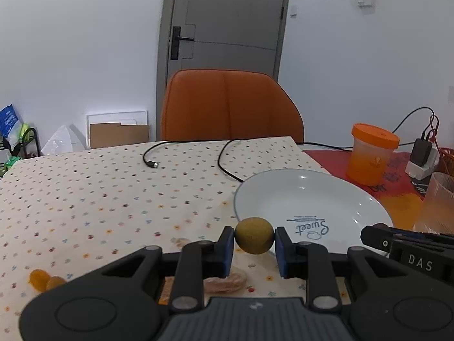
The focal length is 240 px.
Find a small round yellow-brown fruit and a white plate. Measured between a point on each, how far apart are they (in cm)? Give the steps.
Small round yellow-brown fruit: at (254, 235), depth ≈ 13.8 cm
White plate: at (307, 196), depth ≈ 36.4 cm
Difference in the image plane ≈ 7.9 cm
Depth difference = 36.4 − 13.8 = 22.6 cm
Distance = √(difference in the image plane² + depth difference²) = √(7.9² + 22.6²) = 23.9 cm
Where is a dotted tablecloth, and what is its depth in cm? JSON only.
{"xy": [97, 192], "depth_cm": 31.5}
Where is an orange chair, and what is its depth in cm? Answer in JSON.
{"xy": [229, 105], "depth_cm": 72.3}
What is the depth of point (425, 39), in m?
0.623
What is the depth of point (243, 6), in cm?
141.6
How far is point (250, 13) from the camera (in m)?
1.460
